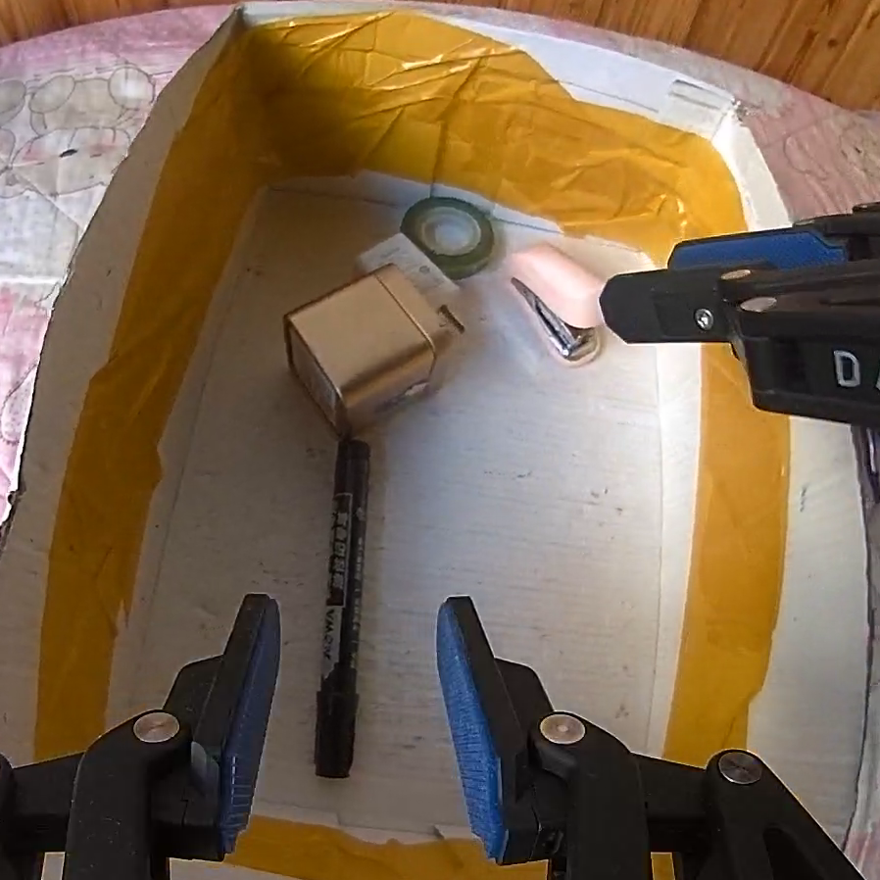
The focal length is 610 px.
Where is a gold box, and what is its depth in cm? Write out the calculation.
Position in the image: (368, 345)
Opposite edges: (337, 290), (407, 396)
Apparent span = sqrt((407 - 337)^2 + (396 - 290)^2) = 127 px
Real span ≈ 4.9 cm
Depth = focal length * real span / apparent span = 610 * 4.9 / 127 = 23.5 cm
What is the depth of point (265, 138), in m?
0.258
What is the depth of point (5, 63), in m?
0.336
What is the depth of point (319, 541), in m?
0.239
